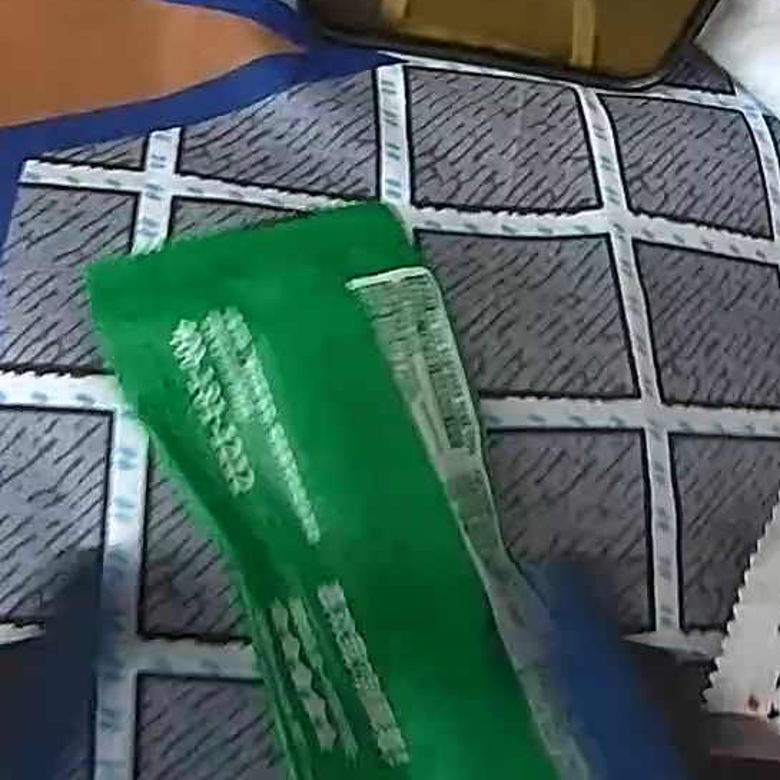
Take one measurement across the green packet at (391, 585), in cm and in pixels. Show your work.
Real span ≈ 3.8 cm
Opposite edges: (252, 639), (502, 544)
Span in pixels = √((502 - 252)² + (639 - 544)²) = 267 px
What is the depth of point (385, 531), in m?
0.119
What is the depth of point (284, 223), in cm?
13.9
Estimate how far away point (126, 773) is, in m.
0.113
